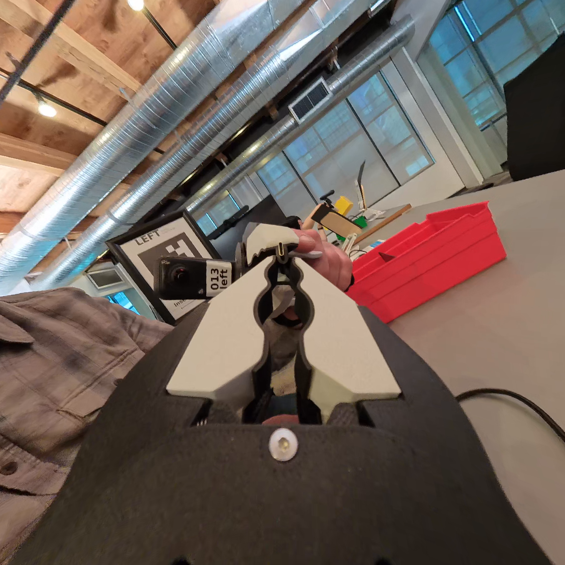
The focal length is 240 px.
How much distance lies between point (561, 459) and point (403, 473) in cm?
20.8

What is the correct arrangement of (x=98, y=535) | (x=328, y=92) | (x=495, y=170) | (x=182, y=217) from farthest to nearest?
1. (x=495, y=170)
2. (x=328, y=92)
3. (x=182, y=217)
4. (x=98, y=535)

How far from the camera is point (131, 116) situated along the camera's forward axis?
2.412m

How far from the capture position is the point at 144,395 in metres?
0.062

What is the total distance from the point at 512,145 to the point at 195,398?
1640 mm

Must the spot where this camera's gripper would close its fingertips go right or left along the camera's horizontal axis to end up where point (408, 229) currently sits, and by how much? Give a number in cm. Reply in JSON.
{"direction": "right", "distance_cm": 31.2}

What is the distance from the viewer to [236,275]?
265 millimetres

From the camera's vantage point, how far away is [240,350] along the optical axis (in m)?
0.075

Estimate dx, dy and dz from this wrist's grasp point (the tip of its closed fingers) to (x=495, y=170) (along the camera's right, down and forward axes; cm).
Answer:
(370.4, -193.1, 397.8)

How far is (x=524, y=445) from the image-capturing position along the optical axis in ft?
0.566

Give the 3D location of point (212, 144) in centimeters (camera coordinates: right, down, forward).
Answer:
(-96.1, -189.5, 325.8)

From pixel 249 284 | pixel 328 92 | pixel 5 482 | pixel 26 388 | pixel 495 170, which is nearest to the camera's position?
pixel 249 284

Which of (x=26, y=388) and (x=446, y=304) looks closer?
(x=26, y=388)

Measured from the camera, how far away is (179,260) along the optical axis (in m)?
0.238

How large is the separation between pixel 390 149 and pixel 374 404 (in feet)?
18.803

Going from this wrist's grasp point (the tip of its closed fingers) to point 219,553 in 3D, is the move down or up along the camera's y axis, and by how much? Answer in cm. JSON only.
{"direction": "down", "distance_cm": 5.7}

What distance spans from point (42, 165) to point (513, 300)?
12.521 ft

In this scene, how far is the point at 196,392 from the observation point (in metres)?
0.063

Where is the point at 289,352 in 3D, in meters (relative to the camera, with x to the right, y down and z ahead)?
(0.012, 0.115, 0.389)

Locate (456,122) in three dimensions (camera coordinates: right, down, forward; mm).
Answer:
(3037, -2796, 4136)

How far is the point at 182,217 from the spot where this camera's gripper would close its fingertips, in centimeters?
71.1

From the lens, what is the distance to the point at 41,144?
104.94 inches

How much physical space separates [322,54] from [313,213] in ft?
11.342

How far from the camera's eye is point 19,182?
9.081 feet

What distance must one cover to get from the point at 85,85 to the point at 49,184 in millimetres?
1399

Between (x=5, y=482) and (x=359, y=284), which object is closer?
(x=5, y=482)

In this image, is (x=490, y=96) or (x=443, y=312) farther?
(x=490, y=96)
